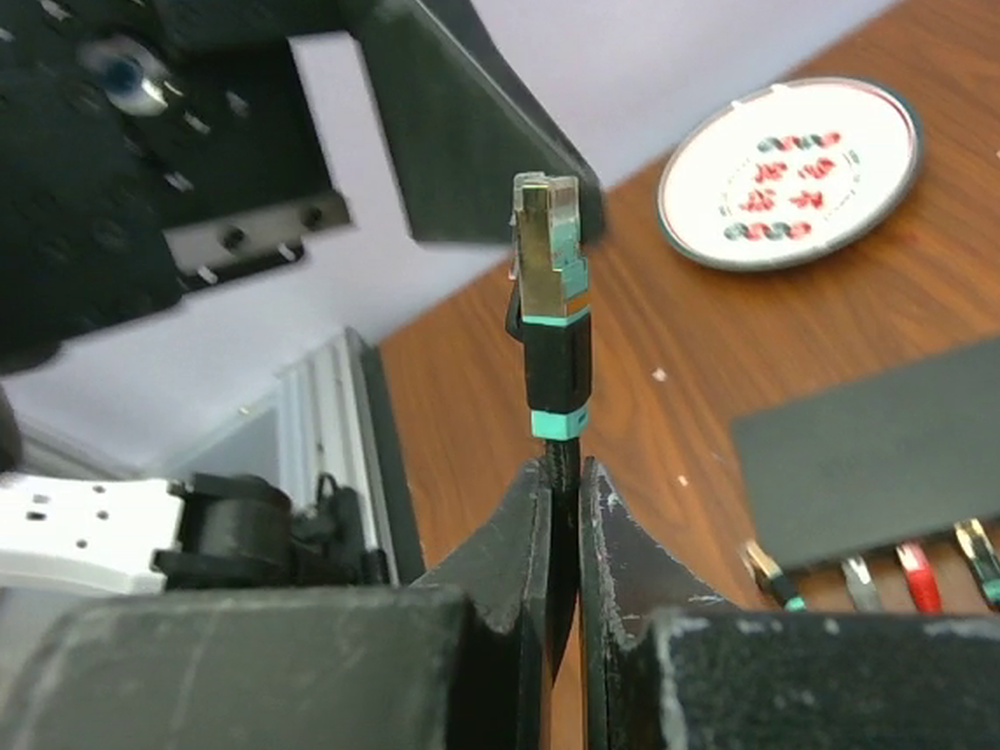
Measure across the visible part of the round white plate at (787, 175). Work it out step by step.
Physical span ≈ 19.6 cm
Edges: (663, 228), (915, 120)
Span in pixels = √((915 − 663)² + (228 − 120)²) = 274 px
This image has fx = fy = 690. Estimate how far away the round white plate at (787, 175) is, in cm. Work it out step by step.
Distance from the camera = focal length × physical span / span in pixels = 690 × 19.6 / 274 = 49.4 cm
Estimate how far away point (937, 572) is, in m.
0.348
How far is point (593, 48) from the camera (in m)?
0.585
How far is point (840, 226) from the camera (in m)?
0.480
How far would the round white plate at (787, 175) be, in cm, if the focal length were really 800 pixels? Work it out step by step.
Distance from the camera = focal length × physical span / span in pixels = 800 × 19.6 / 274 = 57.2 cm
